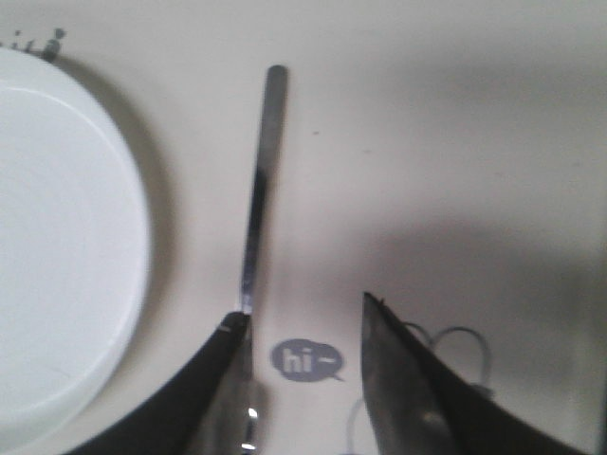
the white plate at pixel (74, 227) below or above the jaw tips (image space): above
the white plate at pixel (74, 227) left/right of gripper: left
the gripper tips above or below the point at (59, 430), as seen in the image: above
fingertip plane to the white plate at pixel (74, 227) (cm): 10
